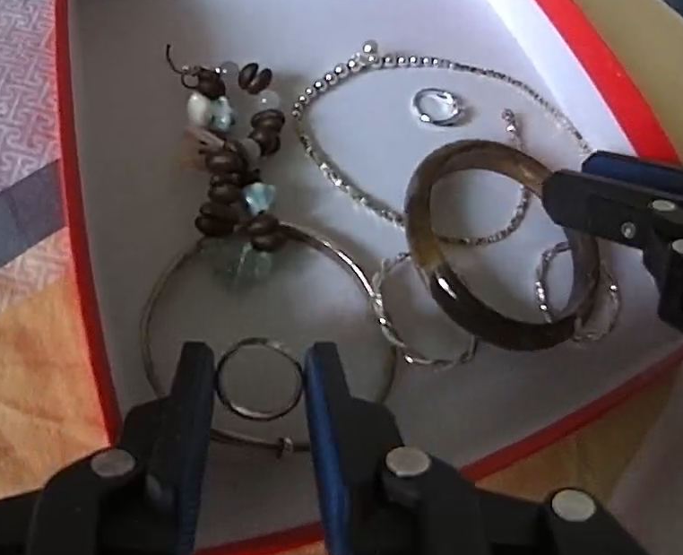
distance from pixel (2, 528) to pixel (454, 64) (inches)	9
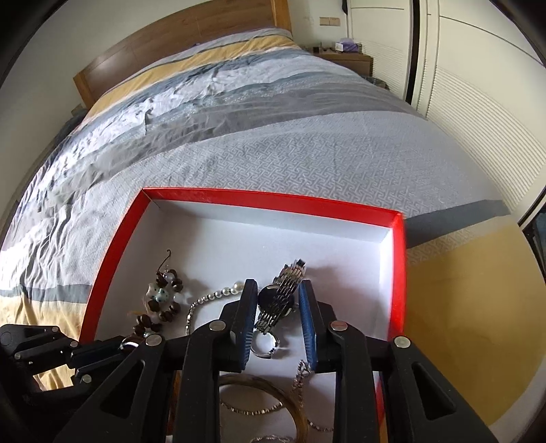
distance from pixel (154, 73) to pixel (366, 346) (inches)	59
